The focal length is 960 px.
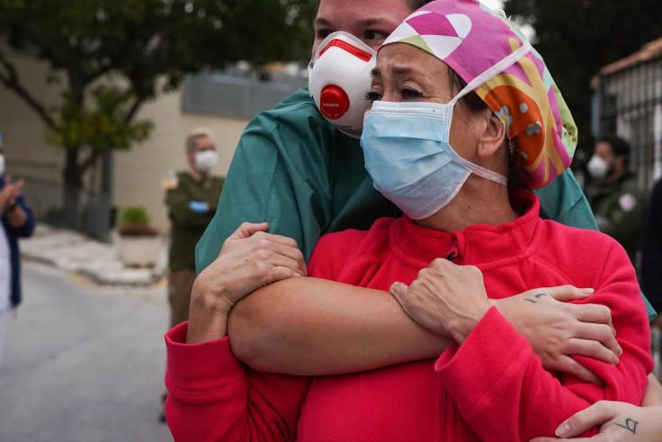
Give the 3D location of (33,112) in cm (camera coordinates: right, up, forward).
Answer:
(-904, 331, 2909)

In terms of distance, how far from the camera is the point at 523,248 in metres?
1.79

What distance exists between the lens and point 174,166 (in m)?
30.9

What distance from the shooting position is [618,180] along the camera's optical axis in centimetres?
727

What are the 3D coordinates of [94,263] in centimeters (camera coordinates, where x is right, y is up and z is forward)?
(-429, -77, 1743)

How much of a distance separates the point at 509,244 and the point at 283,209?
439 mm

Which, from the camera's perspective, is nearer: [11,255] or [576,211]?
[576,211]

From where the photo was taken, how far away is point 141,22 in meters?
22.3

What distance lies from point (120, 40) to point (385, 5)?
2179cm

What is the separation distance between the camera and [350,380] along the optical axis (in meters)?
1.72

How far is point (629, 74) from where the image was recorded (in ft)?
26.9

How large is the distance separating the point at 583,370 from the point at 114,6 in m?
19.6

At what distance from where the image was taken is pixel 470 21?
1745 millimetres

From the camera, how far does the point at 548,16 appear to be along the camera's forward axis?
714 inches

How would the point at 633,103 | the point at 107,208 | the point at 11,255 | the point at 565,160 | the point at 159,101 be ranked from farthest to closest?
the point at 159,101 → the point at 107,208 → the point at 633,103 → the point at 11,255 → the point at 565,160

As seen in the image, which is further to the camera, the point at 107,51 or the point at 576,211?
the point at 107,51

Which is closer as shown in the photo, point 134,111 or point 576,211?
point 576,211

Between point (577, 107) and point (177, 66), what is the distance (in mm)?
10476

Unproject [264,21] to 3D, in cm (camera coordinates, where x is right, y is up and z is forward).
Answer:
(-160, 482, 2302)

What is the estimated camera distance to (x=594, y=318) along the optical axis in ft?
5.28

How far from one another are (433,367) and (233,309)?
1.22 ft

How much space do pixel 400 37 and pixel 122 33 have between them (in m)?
20.5

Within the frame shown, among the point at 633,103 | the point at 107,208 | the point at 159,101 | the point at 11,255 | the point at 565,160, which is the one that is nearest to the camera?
the point at 565,160
